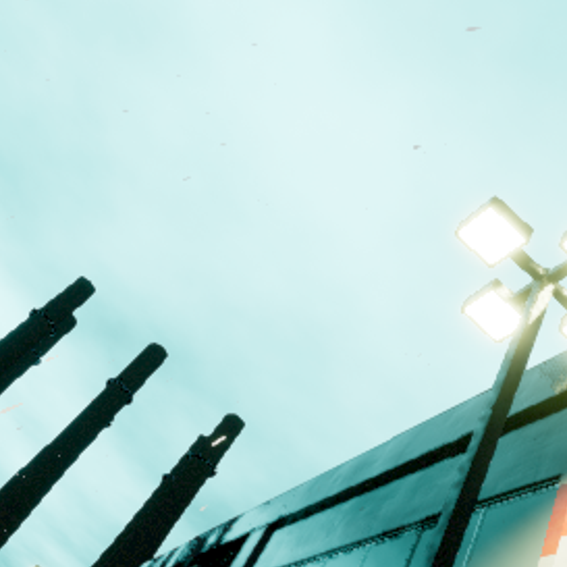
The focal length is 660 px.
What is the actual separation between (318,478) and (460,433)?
5.48 metres

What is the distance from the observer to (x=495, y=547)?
28.8ft

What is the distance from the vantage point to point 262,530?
1663cm

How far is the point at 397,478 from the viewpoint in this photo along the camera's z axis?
12611 mm

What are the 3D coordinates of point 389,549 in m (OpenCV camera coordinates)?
(1.76, 4.33, 11.20)

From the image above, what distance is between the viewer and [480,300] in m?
8.75

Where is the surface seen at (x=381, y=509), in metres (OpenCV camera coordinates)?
(1.79, 4.05, 12.26)

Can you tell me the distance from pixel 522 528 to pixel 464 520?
3.26 metres

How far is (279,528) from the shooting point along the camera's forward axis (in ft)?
53.7

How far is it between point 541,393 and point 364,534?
4321mm

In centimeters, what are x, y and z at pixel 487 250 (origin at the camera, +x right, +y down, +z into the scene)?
(256, -42, 821)

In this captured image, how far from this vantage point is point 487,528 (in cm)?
923

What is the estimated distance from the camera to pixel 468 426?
36.2 feet

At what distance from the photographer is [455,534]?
5.74 metres

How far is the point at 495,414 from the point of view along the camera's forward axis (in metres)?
6.59
